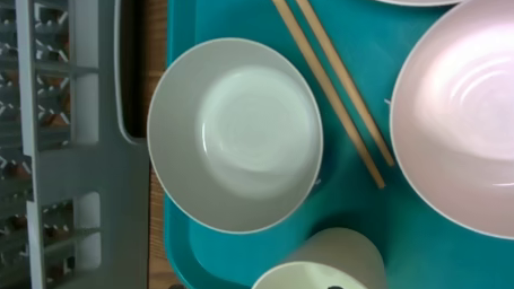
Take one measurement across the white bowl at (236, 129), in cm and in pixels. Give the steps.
Physical size ≈ 12.1 cm
Opposite edges: (216, 40), (254, 230)
Apparent size = √((254 - 216)² + (230 - 40)²) = 194 px
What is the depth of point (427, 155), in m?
0.213
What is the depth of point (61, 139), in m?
0.244
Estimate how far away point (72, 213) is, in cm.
26.2
